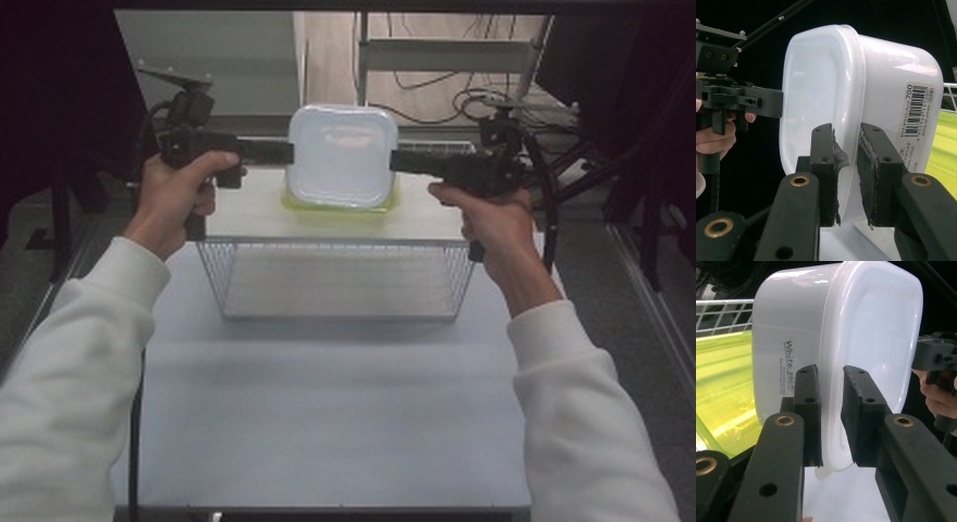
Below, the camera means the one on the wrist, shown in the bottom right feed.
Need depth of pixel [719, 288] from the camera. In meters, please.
1.416 meters.
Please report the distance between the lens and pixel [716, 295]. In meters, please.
Roughly 1.442 meters from the viewpoint.
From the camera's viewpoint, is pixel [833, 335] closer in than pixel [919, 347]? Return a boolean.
true
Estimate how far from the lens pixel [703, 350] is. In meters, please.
Estimated at 0.193 meters.
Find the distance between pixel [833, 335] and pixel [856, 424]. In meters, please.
Best guess: 0.040 meters.
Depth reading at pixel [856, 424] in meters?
About 0.081 meters from the camera.
